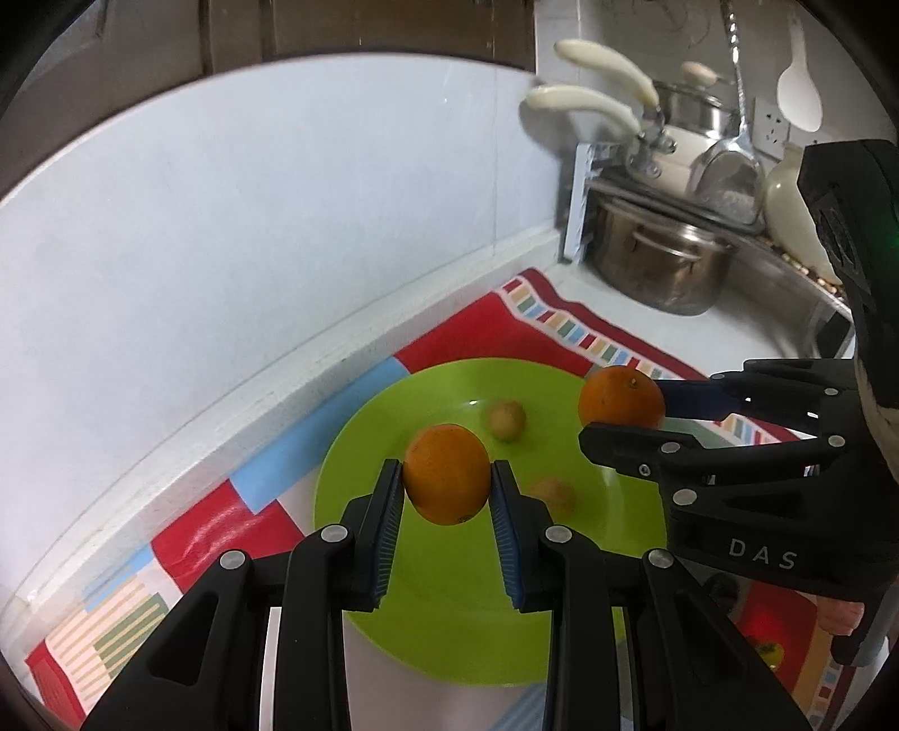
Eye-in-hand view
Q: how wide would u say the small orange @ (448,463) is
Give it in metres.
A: 0.03
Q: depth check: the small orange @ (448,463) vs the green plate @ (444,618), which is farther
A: green plate
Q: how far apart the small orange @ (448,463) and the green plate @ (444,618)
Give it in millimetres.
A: 104
